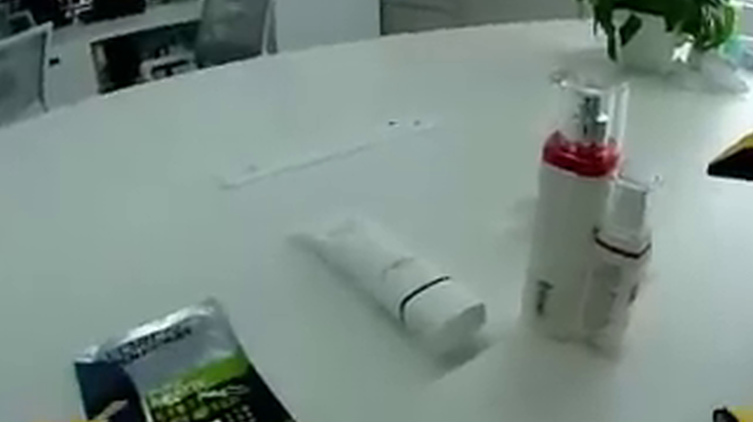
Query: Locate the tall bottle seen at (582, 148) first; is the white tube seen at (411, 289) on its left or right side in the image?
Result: Left
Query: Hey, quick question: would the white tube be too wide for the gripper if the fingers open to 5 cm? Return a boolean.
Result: False
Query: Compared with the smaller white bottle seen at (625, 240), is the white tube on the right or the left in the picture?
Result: Left
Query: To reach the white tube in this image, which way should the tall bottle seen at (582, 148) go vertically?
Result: Down
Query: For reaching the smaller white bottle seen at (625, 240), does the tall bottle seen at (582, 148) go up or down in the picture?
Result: Down
